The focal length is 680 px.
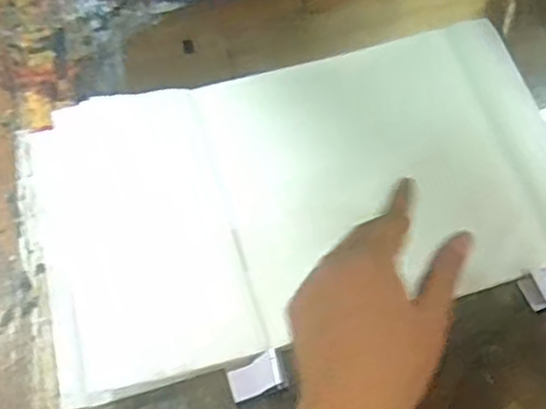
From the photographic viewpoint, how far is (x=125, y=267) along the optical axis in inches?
20.10

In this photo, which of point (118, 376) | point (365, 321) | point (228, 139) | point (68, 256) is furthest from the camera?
point (228, 139)

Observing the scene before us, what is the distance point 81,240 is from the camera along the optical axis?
1.741 ft

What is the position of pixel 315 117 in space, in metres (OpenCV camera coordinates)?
(0.037, -0.074, 0.571)

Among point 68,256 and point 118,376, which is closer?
point 118,376

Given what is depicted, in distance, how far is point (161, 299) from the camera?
49.8cm

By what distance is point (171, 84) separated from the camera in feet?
2.016

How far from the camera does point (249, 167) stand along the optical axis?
55.9 centimetres

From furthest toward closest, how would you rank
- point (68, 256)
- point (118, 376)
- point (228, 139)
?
point (228, 139) > point (68, 256) > point (118, 376)

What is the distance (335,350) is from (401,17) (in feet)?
1.239

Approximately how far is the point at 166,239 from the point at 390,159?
0.186 metres

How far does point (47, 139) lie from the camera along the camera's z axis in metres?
0.584

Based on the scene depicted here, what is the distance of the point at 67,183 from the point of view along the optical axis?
0.568 m

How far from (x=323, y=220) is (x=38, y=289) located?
222 millimetres

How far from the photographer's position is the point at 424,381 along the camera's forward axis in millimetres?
358

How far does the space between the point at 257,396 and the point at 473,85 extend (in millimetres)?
314

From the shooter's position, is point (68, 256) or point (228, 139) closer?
point (68, 256)

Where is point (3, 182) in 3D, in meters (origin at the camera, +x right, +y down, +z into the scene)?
(-0.222, -0.018, 0.578)

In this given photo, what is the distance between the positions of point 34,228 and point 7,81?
0.541ft

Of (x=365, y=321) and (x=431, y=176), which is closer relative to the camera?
(x=365, y=321)

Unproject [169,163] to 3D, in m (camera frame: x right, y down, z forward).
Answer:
(-0.085, -0.034, 0.569)

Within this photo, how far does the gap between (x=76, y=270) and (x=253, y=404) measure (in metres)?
0.165

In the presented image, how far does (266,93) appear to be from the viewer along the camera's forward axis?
591 millimetres
